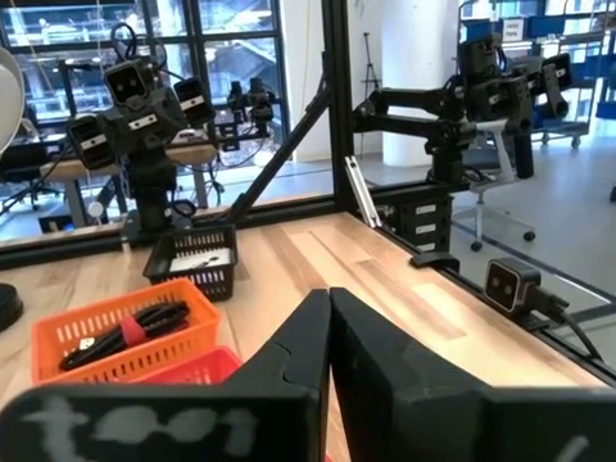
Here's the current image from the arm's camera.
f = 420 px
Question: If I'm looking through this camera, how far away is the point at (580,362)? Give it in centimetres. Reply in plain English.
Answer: 37.5 centimeters or so.

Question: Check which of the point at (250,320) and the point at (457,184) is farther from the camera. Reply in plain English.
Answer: The point at (457,184).

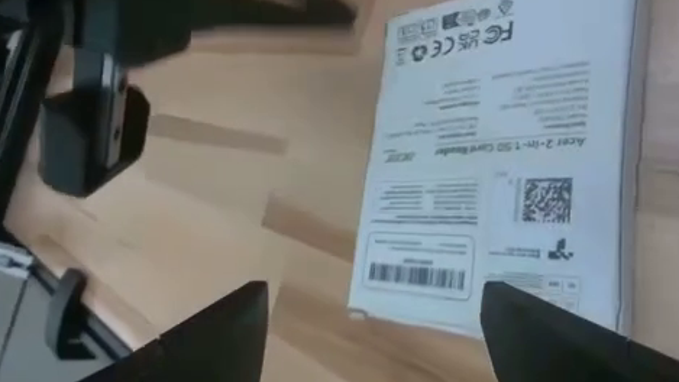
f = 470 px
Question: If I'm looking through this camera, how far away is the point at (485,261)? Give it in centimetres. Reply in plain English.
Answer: 15.1 centimeters or so.

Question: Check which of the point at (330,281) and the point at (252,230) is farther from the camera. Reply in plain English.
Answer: The point at (252,230).

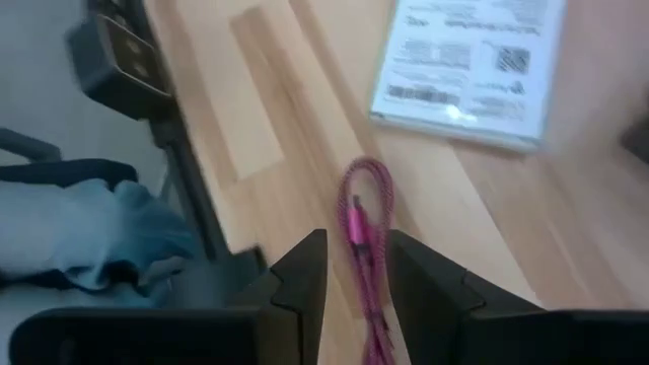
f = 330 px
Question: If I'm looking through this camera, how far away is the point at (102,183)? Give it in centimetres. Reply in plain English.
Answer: 50.8 centimeters or so.

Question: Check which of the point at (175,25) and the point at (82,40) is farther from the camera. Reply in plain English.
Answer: The point at (175,25).

